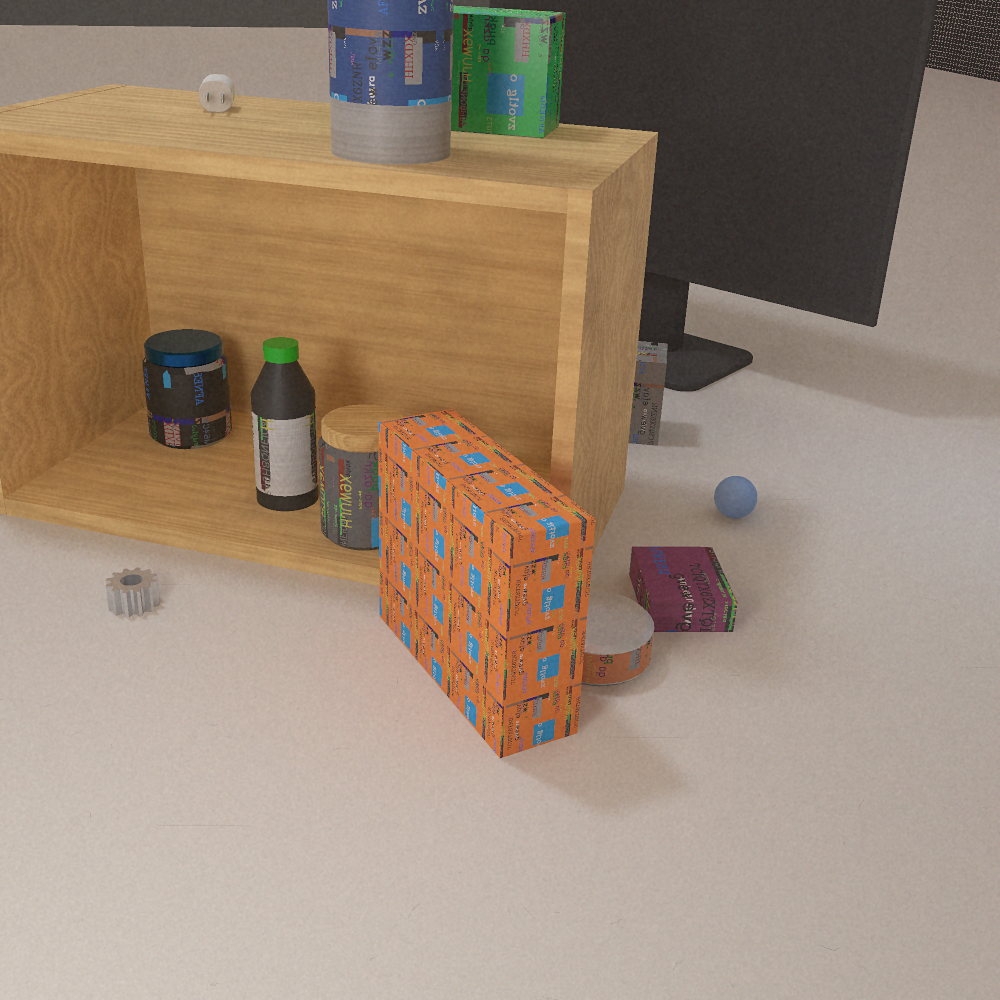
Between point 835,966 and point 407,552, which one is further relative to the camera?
point 407,552

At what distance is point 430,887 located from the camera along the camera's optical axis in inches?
26.72

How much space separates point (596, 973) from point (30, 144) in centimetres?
71.0

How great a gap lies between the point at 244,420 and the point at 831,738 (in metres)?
0.688

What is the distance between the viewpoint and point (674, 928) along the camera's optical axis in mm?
658

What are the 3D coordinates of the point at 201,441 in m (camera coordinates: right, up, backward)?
(-0.290, 0.057, -1.155)

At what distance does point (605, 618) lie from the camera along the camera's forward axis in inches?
34.57

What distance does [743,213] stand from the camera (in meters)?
1.356

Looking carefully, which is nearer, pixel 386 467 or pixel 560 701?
pixel 560 701

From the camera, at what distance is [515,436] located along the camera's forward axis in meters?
1.167

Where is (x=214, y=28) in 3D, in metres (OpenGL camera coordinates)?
(-1.188, 1.962, -4.940)

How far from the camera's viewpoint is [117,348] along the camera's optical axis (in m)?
1.184

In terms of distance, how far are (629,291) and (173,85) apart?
2.855 m

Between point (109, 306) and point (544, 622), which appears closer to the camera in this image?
point (544, 622)

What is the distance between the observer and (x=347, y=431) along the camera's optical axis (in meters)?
0.952

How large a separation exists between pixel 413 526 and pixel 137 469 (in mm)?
397

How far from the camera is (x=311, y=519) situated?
103.9cm
